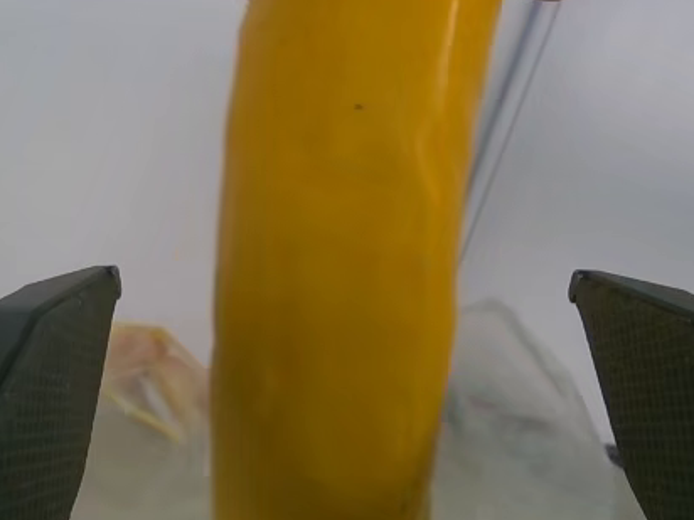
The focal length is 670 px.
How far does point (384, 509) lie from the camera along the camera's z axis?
3.46 inches

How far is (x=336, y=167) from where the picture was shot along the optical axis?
8.7cm

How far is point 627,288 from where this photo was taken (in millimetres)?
92

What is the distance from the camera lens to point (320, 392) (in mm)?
84

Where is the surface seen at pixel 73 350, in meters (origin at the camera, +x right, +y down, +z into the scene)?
(-0.035, 0.012, 0.082)

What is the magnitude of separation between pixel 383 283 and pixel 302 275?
0.034 ft

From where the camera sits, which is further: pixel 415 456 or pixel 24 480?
pixel 415 456

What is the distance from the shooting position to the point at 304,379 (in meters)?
0.08

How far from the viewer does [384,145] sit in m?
0.09

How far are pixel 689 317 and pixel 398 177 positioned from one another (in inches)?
1.46

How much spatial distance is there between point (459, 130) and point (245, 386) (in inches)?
1.72

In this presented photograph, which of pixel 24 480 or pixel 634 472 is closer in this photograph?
pixel 24 480

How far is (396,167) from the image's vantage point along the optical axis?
0.283 ft

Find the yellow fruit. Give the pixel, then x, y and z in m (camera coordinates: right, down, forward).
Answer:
(346, 253), at (0.000, -0.001, 0.086)

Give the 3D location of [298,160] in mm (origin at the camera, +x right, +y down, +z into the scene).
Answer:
(-6, -13, 88)

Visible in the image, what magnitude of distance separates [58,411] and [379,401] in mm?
39

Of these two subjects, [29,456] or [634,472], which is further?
[634,472]

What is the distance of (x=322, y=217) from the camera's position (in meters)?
0.09
